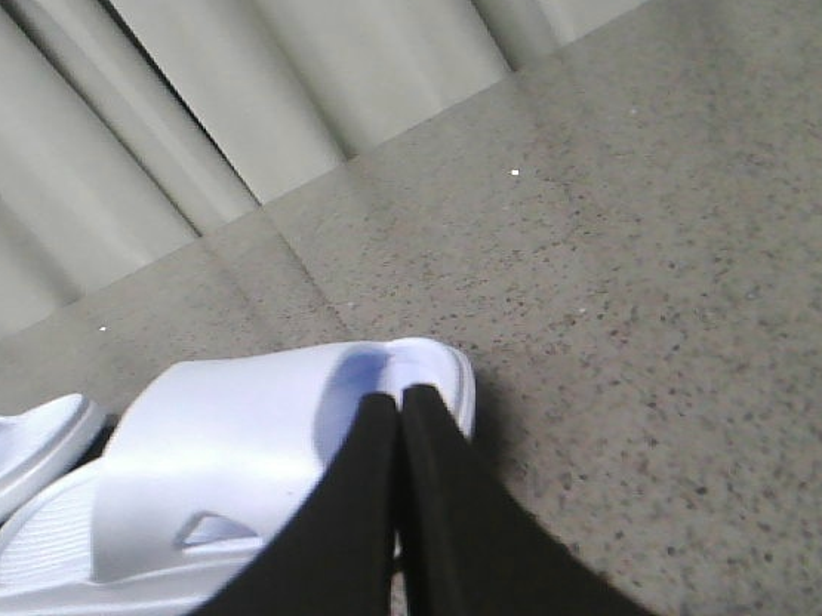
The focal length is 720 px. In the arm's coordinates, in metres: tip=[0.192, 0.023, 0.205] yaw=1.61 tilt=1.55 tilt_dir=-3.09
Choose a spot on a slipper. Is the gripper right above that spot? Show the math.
Slipper: at (212, 459)
Going straight down, the gripper lands: below the image
Error right in the image ≈ -0.093 m
Error up in the image ≈ 0.099 m
Image right, in the arm's axes = (cos(yaw), sin(yaw)) = (cos(1.61), sin(1.61)) = (-0.039, 0.999)
Image up, in the arm's axes = (-sin(yaw), cos(yaw)) = (-0.999, -0.039)
Move = error right × image right + error up × image up = -0.093 × (-0.039, 0.999) + 0.099 × (-0.999, -0.039) = (-0.095, -0.097) m
Goal = tip + move = (0.192, 0.023) + (-0.095, -0.097) = (0.097, -0.074) m
Distance to move = √((-0.095)² + (-0.097)²) = 0.136 m
Lined up (within 0.02 m)? 0.136 ≥ 0.02, so no
